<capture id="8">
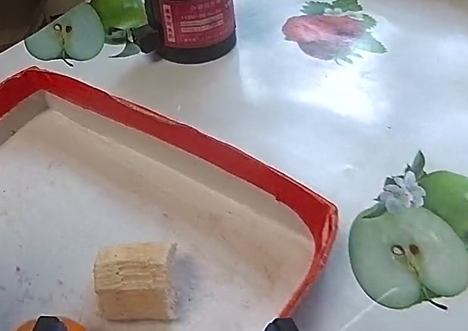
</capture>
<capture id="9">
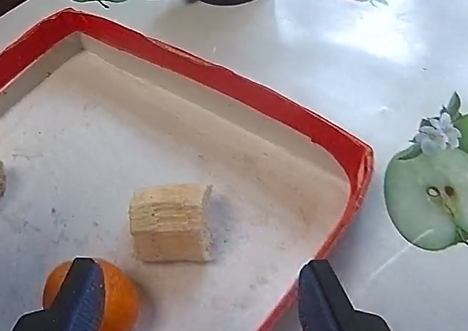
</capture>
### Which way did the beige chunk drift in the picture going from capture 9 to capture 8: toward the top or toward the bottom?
toward the bottom

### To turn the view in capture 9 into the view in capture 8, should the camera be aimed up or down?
up

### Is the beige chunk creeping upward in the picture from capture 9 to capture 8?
no

